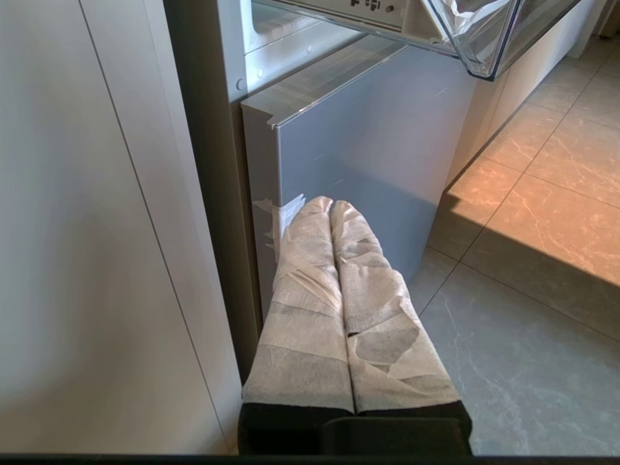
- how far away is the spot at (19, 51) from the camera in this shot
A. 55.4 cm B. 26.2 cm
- B
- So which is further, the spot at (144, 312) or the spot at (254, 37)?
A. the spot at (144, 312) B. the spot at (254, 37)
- A
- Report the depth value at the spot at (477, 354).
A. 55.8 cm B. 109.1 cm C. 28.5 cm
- B
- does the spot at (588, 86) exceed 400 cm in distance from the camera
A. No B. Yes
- A
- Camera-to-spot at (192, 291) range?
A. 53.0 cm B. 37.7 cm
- A
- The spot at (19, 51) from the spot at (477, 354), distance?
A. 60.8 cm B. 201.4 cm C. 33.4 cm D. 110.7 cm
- D
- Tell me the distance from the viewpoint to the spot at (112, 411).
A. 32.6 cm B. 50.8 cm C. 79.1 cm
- B
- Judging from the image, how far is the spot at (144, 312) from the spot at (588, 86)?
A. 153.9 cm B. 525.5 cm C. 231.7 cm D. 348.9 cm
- C
